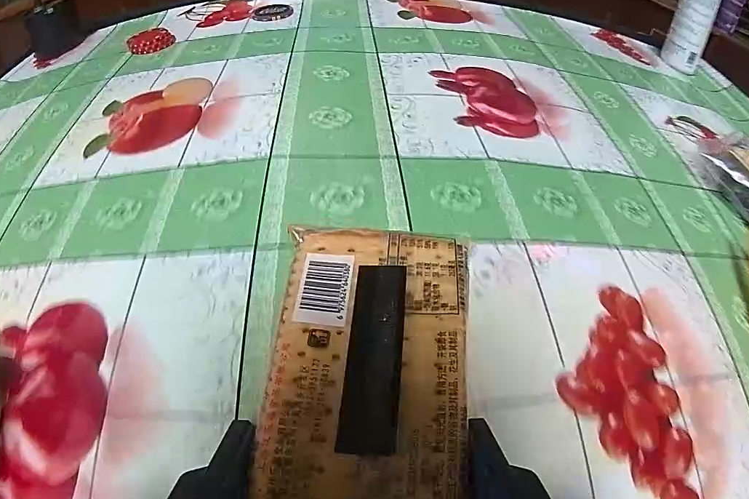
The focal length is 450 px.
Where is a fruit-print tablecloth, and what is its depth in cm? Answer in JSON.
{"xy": [305, 185], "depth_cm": 18.7}
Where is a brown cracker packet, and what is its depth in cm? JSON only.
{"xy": [371, 388], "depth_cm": 11.7}
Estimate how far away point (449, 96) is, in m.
0.240
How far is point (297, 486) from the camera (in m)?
0.104
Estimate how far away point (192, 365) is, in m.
0.137
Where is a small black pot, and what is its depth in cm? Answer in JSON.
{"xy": [51, 29], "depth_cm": 29.3}
